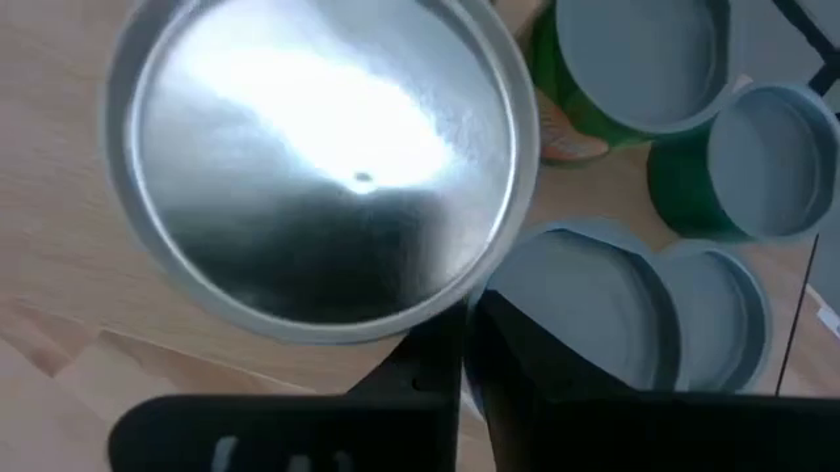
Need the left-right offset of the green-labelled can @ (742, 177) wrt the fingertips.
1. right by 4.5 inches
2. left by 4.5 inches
1

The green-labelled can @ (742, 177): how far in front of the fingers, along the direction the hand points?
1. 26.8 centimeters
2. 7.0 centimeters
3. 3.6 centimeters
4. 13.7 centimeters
2

